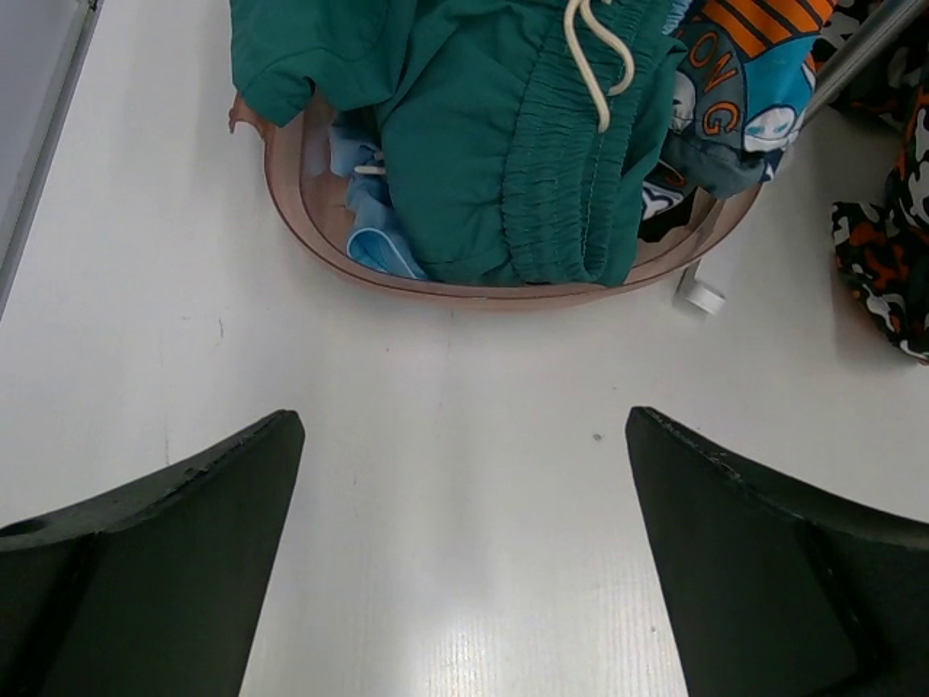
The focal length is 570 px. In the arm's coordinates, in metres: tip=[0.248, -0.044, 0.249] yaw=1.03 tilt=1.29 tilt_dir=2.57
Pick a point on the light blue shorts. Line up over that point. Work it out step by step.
Light blue shorts: at (370, 233)
Spot straight below the gripper: (420, 519)
Gap right in the image ≈ -0.037 m
Gap up in the image ≈ 0.159 m
Image right, in the arm's axes = (cos(yaw), sin(yaw)) = (cos(1.03), sin(1.03)) = (0.515, 0.857)
Image up, in the arm's axes = (-sin(yaw), cos(yaw)) = (-0.857, 0.515)
Move = gap right * image right + gap up * image up = -0.037 * (0.515, 0.857) + 0.159 * (-0.857, 0.515) = (-0.155, 0.050) m
Goal = tip + move = (0.248, -0.044) + (-0.155, 0.050) = (0.093, 0.006) m
Distance to move = sqrt((-0.155)^2 + 0.050^2) = 0.163 m
Lined up already (within 0.02 m)? 0.163 >= 0.02, so no
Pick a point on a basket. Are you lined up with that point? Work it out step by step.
Basket: at (436, 289)
Spot straight below the gripper: (420, 519)
Gap right in the image ≈ 0.003 m
Gap up in the image ≈ 0.116 m
Image right, in the arm's axes = (cos(yaw), sin(yaw)) = (cos(1.03), sin(1.03)) = (0.515, 0.857)
Image up, in the arm's axes = (-sin(yaw), cos(yaw)) = (-0.857, 0.515)
Move = gap right * image right + gap up * image up = 0.003 * (0.515, 0.857) + 0.116 * (-0.857, 0.515) = (-0.098, 0.062) m
Goal = tip + move = (0.248, -0.044) + (-0.098, 0.062) = (0.150, 0.018) m
Distance to move = sqrt((-0.098)^2 + 0.062^2) = 0.116 m
Lined up (within 0.02 m)? 0.116 >= 0.02, so no
